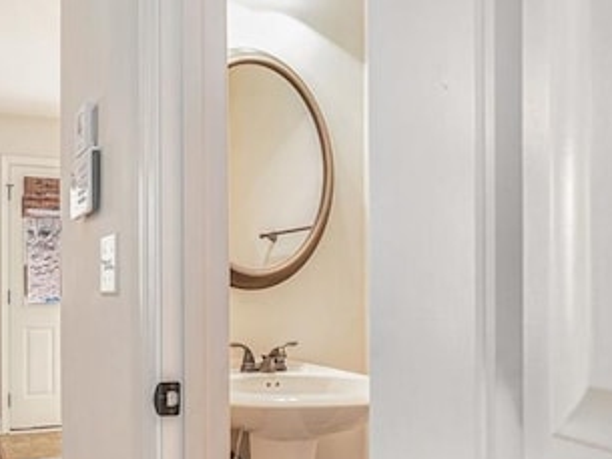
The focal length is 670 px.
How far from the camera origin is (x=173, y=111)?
44.2 inches

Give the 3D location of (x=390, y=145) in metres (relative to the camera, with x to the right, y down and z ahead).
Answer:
(0.05, -0.05, 0.44)

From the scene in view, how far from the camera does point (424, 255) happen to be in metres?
0.41

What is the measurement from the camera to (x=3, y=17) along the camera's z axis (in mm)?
3201

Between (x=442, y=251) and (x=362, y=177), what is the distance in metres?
1.87

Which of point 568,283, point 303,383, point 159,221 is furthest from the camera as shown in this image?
point 303,383

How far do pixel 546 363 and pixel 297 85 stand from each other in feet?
6.16

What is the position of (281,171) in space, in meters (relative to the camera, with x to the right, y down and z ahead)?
(-0.08, -0.18, 2.12)

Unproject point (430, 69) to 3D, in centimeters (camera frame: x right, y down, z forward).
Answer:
(7, -9, 41)

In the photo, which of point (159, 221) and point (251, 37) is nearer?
point (159, 221)

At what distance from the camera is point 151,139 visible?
3.68 feet

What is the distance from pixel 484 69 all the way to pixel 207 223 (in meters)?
0.82

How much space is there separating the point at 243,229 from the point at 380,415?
5.27ft

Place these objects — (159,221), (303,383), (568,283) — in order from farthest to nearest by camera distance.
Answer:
(303,383) > (159,221) > (568,283)

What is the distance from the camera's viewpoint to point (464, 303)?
38cm

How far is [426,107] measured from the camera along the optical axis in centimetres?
42

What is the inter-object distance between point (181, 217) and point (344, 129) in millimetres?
1202

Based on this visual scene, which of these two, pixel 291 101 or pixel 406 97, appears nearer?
pixel 406 97

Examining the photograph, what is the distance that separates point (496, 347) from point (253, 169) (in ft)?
5.70

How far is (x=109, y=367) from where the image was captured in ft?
4.34

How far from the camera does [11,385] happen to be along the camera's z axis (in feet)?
15.1

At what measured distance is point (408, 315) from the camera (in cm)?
42

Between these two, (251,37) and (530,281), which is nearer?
(530,281)
